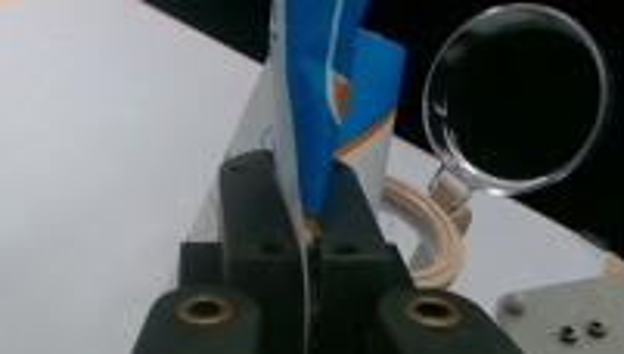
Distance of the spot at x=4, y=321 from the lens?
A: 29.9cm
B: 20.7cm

A: 29.9cm

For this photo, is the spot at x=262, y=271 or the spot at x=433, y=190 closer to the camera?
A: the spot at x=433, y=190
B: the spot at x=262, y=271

B: the spot at x=262, y=271

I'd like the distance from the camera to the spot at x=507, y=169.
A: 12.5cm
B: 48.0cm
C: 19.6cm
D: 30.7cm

D: 30.7cm

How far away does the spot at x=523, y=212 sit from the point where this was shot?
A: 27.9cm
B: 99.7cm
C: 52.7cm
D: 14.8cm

C: 52.7cm

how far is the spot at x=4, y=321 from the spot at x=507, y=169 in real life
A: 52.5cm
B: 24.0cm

B: 24.0cm

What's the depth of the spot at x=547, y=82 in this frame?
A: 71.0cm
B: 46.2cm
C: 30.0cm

C: 30.0cm

